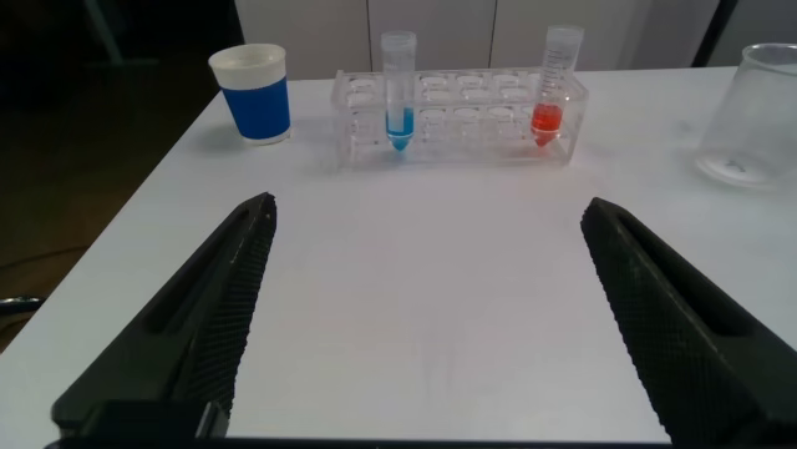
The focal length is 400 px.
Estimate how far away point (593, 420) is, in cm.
21.9
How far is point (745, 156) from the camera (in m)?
0.364
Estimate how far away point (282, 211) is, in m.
0.367
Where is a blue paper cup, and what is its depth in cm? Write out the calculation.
Location: (255, 99)
Edges: (246, 45), (252, 142)
Size in the image = √((252 − 246)² + (142 − 45)²) = 97 px
Real size ≈ 10.7 cm
Depth = focal length × real size / size in the image = 400 × 10.7 / 97 = 44.1 cm
